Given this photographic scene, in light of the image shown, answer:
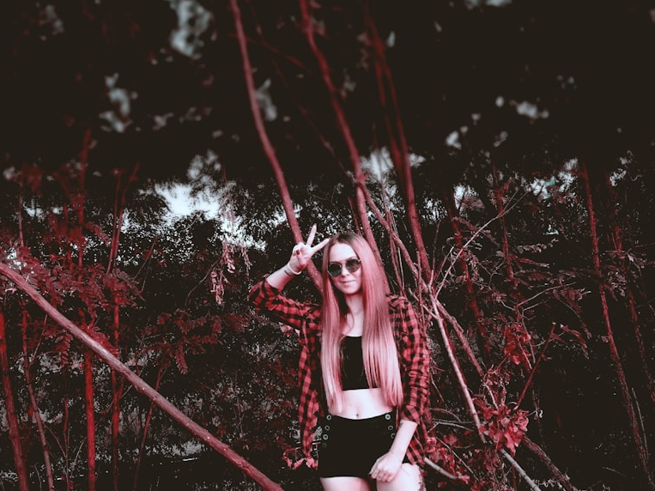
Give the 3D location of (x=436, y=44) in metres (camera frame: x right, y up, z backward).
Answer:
(0.30, 0.56, -1.38)

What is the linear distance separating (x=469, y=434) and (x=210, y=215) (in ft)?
8.72

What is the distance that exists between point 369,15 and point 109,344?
2.70 meters

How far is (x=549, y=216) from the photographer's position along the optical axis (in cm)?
366

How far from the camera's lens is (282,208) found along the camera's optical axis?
3764 mm

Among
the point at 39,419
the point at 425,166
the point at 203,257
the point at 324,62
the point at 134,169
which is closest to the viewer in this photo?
the point at 324,62

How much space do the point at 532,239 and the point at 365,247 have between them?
2488 millimetres

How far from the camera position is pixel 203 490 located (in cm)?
513

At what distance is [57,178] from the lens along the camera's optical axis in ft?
4.35

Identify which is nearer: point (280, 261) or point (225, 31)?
point (225, 31)

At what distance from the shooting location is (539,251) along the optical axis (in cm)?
326

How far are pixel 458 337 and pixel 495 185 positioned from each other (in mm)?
1007

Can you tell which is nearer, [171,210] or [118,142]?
[118,142]

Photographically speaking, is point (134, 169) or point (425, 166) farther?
point (425, 166)

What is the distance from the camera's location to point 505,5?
4.38 feet

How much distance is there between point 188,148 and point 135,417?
4.27m

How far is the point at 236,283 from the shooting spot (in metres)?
3.83

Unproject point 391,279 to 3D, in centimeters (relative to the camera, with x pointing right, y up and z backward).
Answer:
(37, -21, -286)

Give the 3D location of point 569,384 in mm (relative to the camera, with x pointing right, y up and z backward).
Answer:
(2285, -1325, -4604)

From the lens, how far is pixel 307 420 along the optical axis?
1.83 meters

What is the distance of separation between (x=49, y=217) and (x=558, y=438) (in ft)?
15.4

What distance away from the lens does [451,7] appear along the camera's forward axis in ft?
4.40

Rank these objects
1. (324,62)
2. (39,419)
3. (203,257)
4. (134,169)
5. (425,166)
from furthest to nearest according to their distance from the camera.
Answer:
(203,257), (39,419), (425,166), (134,169), (324,62)
